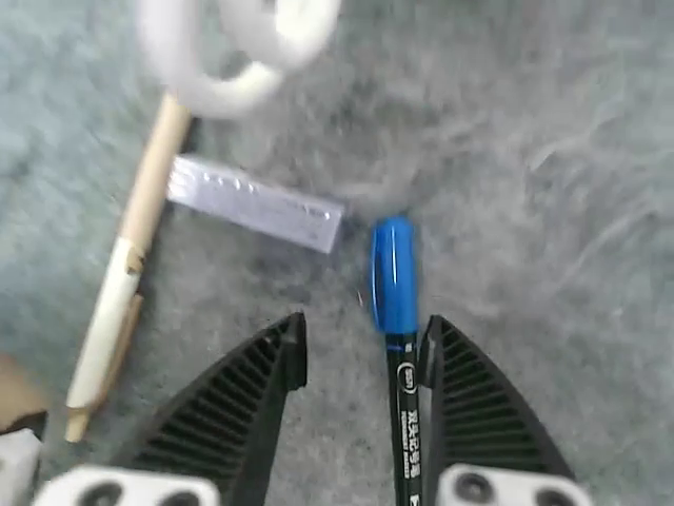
Query: Report the depth value at point 25,328. [centimeters] Tell me briefly.
Result: 18.0 centimeters from the camera.
Query: Report the depth value at point 156,339. [centimeters] Tell me briefly.
Result: 18.0 centimeters from the camera.
Query: Report the depth value at point 373,343. [centimeters] Tell me briefly.
Result: 17.9 centimeters from the camera.
Query: Report the depth value at point 355,205. [centimeters] Tell me briefly.
Result: 17.8 centimeters from the camera.
Query: Report the depth value at point 570,424. [centimeters] Tell me briefly.
Result: 17.9 centimeters from the camera.
Query: Report the depth value at point 284,83. [centimeters] Tell me briefly.
Result: 17.9 centimeters from the camera.
Query: What is the depth value of point 486,245 in centimeters? Tell me briefly.
Result: Roughly 17.8 centimeters from the viewpoint.
Query: So how far is point 373,343 from point 486,245 in centimeters? Tell me briefly.
Result: ~5.6 centimeters
